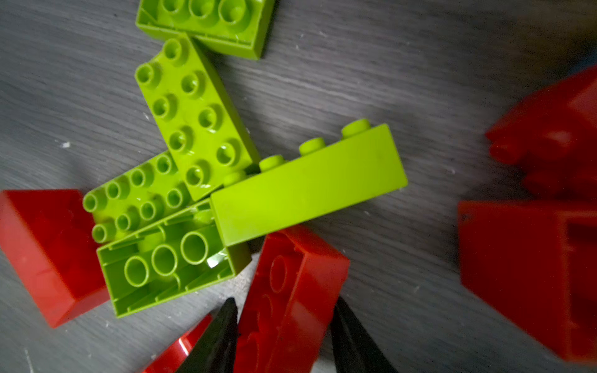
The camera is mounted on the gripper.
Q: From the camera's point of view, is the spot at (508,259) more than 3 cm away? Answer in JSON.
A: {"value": true}
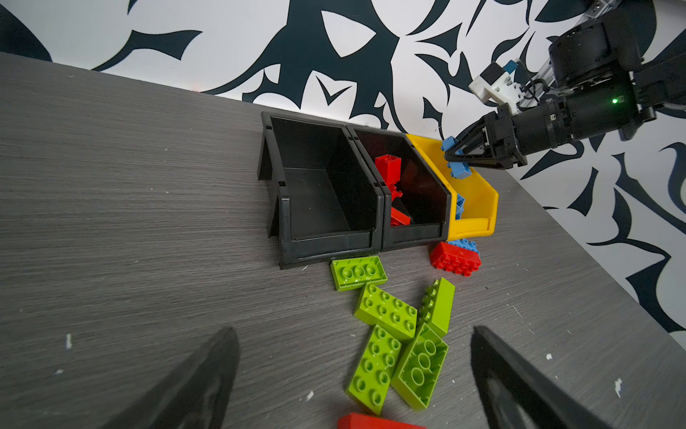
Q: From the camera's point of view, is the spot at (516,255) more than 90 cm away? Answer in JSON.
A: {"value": false}
